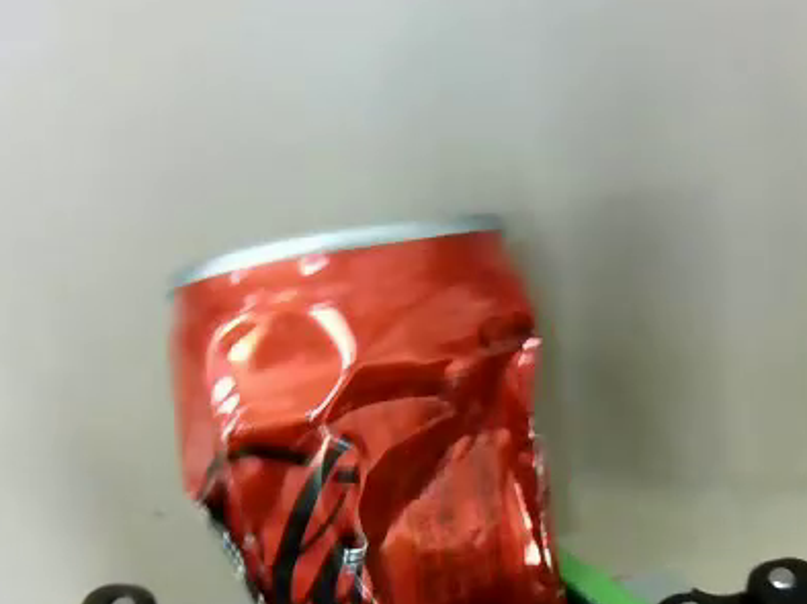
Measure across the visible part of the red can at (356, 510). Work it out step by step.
Actual size ≈ 4.8 cm
Edges: (222, 530), (545, 484)
Size in pixels = √((545 − 222)² + (530 − 484)²) = 326 px
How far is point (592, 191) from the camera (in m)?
0.14
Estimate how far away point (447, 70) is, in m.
0.13
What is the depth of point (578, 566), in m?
0.12
